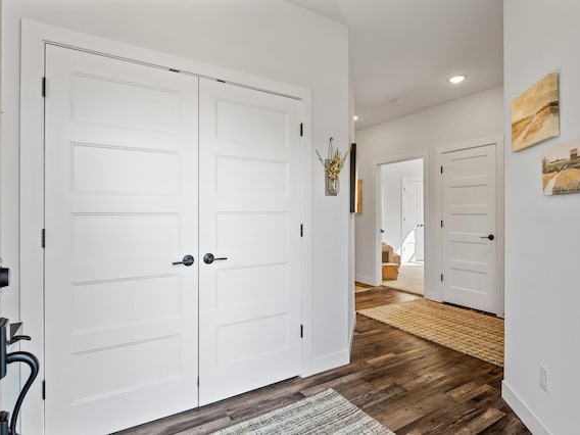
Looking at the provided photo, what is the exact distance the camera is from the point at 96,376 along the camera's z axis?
1.85m

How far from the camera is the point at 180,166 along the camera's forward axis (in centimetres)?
208

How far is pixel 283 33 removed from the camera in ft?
7.98

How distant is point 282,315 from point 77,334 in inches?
49.7

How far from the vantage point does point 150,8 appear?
1941mm

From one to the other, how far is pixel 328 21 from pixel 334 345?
99.4 inches

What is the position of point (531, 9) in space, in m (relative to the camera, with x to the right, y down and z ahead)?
(1.34, -1.15, 1.90)

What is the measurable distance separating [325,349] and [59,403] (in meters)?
1.71

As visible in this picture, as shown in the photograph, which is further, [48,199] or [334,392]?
[334,392]

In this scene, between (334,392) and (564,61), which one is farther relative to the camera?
(334,392)

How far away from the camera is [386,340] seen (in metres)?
3.30

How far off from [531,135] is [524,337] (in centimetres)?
116

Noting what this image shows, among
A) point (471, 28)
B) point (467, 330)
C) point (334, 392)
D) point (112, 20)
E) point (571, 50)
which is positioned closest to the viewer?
point (571, 50)

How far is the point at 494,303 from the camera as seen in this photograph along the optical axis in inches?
163

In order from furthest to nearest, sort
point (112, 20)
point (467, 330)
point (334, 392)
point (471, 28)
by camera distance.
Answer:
point (467, 330)
point (471, 28)
point (334, 392)
point (112, 20)

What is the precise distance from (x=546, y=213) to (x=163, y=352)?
2252 mm

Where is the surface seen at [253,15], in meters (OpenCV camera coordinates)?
(-0.24, -1.35, 2.30)

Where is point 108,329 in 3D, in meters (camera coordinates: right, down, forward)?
(-0.99, 0.61, 1.88)

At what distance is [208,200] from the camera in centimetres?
218

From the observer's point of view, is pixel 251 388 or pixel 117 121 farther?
pixel 251 388

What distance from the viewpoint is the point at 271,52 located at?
2.39 meters

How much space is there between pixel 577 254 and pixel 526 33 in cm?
129

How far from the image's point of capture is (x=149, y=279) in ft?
6.55
